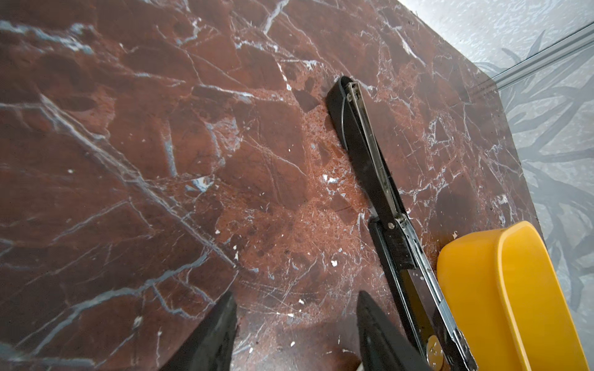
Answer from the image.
- Tell me the sideways offset of the yellow bin at (496, 272) relative to the end effector.
- In the left-right direction, the yellow bin at (496, 272) is displaced from the claw by 18.4 centimeters right.
- What's the along-axis gap between the gripper tips and the yellow bin at (496, 272)?
- The approach depth from the fingertips to the yellow bin at (496, 272) is about 7.3 centimeters.
